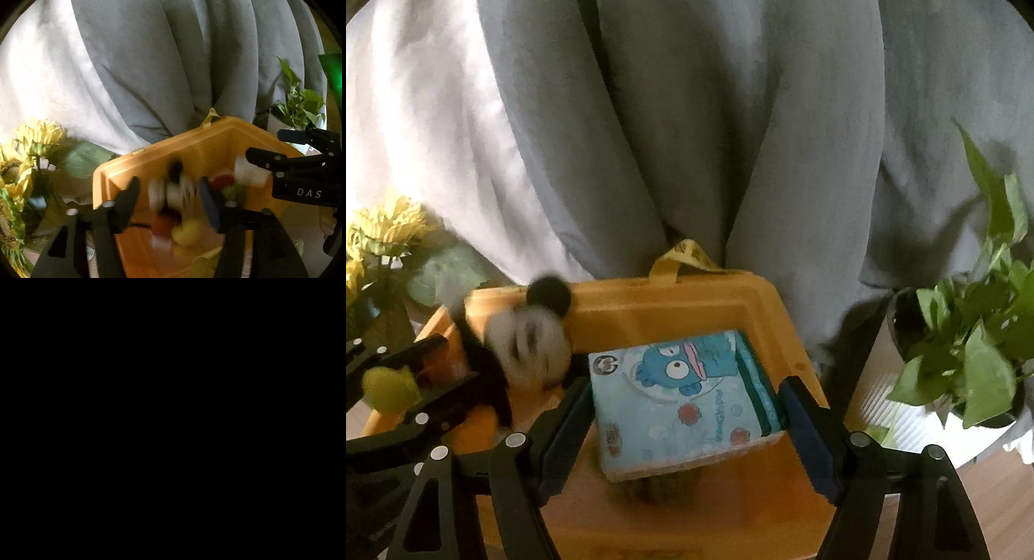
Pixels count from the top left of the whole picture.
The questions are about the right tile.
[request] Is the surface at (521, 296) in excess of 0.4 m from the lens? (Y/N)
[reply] N
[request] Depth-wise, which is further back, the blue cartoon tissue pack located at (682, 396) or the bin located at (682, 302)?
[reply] The bin
